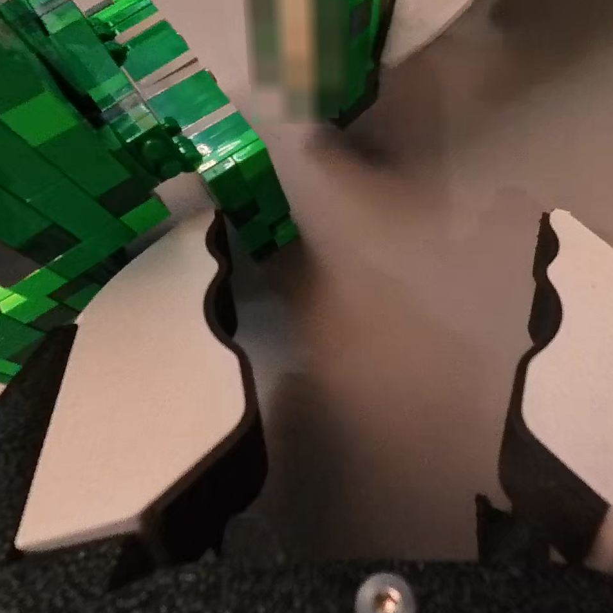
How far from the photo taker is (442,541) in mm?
133

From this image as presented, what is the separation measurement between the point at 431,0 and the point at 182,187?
0.320ft

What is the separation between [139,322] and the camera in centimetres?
9.4

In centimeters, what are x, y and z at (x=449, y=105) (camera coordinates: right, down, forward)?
(4.9, -6.9, 16.5)

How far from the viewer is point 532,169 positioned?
0.15 metres

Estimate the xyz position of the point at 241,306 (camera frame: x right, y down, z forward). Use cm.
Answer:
(-1.8, -0.1, 16.0)

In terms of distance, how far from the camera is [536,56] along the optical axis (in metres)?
0.16

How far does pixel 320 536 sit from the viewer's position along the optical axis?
0.458 ft

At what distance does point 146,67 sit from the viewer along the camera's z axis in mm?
126

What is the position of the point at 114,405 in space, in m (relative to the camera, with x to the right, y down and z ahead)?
(-0.026, 0.013, 0.081)

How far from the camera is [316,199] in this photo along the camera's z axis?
0.16 meters

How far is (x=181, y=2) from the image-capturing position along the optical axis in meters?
0.20

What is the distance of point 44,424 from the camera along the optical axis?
7.9cm
